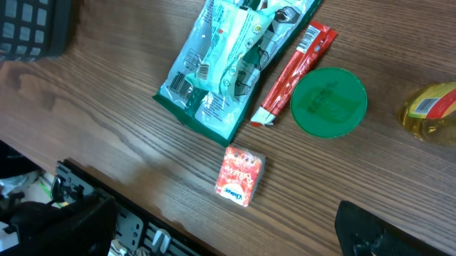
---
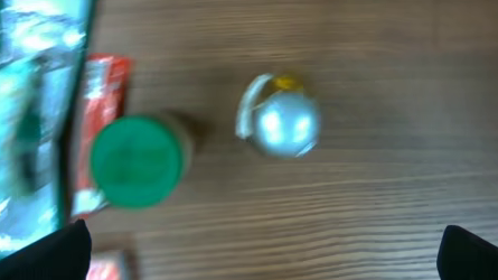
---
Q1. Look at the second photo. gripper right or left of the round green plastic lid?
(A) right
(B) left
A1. A

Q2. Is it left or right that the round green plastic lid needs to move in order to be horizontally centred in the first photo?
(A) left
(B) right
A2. A

